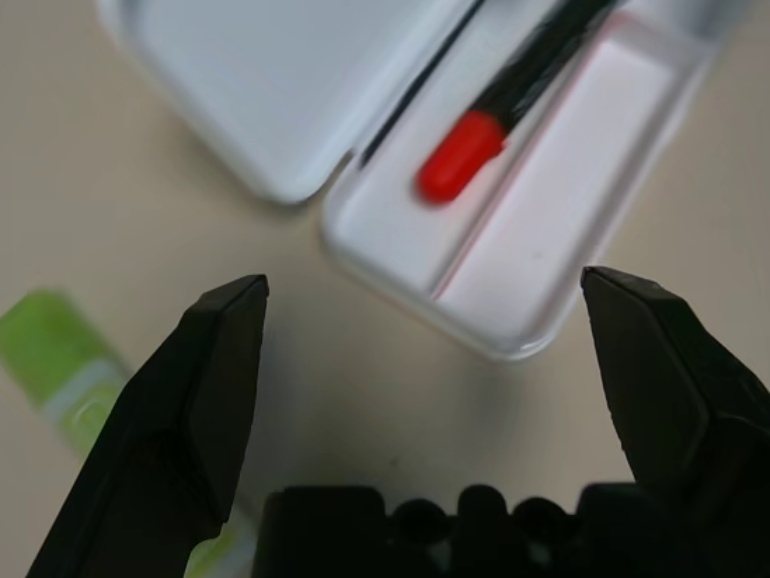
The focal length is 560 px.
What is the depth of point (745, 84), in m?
0.209
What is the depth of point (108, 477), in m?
0.068
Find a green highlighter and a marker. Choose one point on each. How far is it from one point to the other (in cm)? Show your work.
Green highlighter: at (69, 372), depth ≈ 17.1 cm
Marker: at (477, 138), depth ≈ 18.5 cm
Offset in the image plane ≈ 15.0 cm
Depth offset = 18.5 − 17.1 = 1.4 cm
Total distance = √(offset in the image plane² + depth offset²) = √(15.0² + 1.4²) = 15.1 cm
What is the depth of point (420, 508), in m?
0.063
